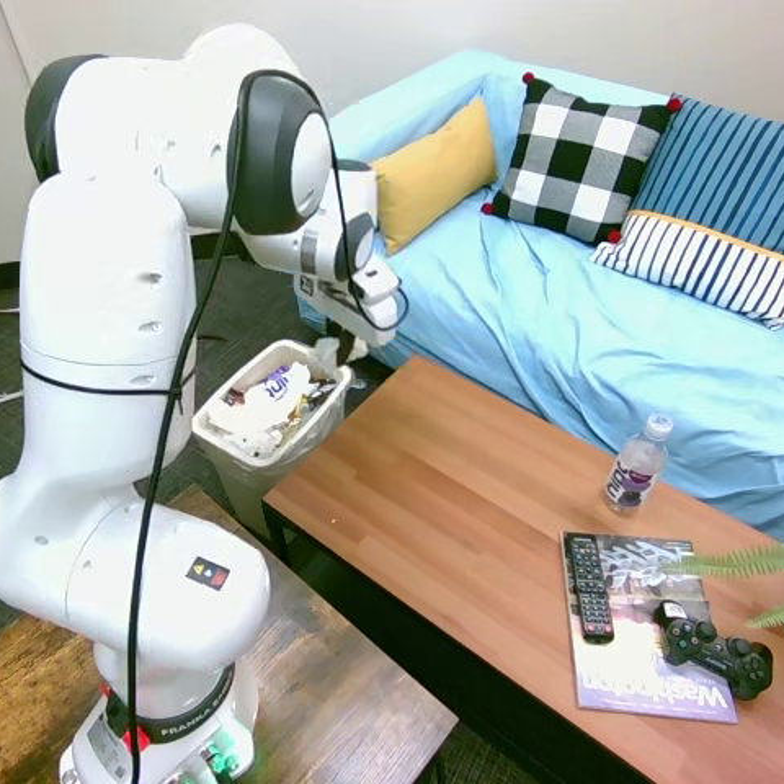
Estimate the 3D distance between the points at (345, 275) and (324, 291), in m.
0.18
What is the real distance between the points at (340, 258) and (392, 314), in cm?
17.0
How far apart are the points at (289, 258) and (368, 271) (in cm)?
14.7
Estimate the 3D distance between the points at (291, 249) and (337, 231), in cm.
6.4
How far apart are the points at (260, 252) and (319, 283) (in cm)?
19.3
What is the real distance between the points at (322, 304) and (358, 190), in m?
0.23
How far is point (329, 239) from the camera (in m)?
0.80
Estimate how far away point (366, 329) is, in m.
0.96
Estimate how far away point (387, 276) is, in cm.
92.9
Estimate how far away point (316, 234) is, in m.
0.80
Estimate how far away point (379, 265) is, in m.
0.94
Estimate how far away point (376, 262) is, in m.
0.94
